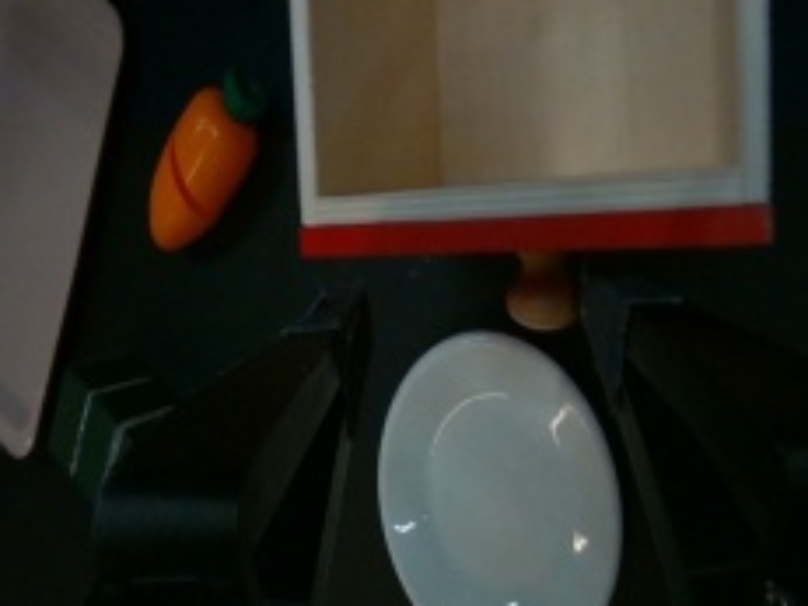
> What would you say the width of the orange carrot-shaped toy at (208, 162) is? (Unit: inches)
1.4 inches
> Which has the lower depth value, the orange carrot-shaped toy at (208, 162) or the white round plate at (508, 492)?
the white round plate
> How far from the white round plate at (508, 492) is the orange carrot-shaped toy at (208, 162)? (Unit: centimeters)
16.0 centimeters
